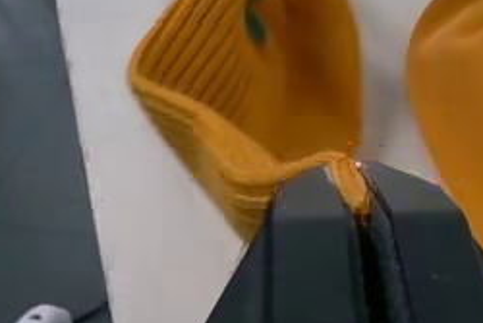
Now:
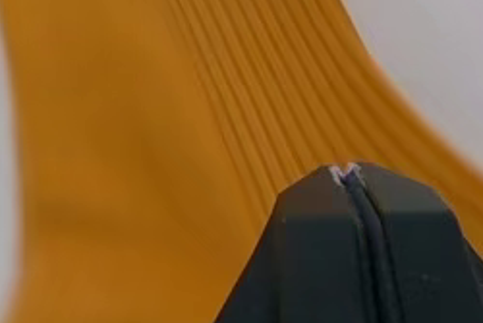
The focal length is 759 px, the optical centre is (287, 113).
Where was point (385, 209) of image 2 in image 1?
on the gripper
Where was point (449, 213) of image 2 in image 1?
on the gripper
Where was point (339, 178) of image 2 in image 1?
on the gripper
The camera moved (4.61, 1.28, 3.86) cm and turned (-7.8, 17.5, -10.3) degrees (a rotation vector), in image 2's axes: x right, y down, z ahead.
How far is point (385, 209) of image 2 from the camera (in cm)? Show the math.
Match in image 1: it moves with the camera, so can't triangulate
Depth ≈ 7.5 cm
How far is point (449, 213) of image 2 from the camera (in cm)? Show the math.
Match in image 1: it moves with the camera, so can't triangulate
Depth ≈ 7.5 cm
